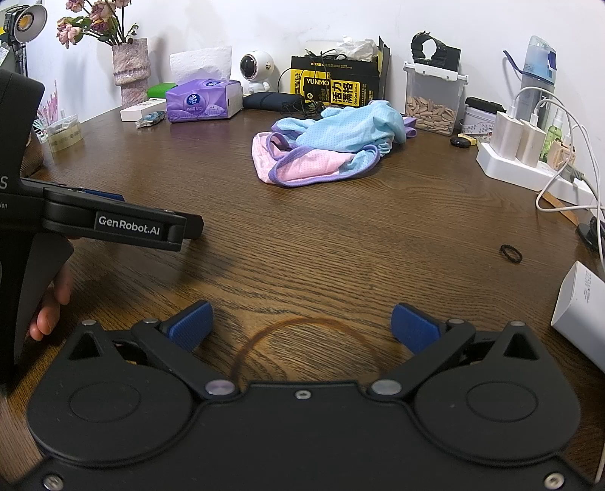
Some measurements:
> Guess how far the surface at [416, 139] is from the lens. In cm, please.
~41.0 cm
> Quick one: how much further out is the surface at [108, 31] than the surface at [471, 93]? In cm, please.
~9.2 cm
> Need depth of the surface at [384, 240] from the camera. In cm, please.
~20.9 cm
> Distance from camera to the surface at [256, 335]: does it exceed 30 cm?
no
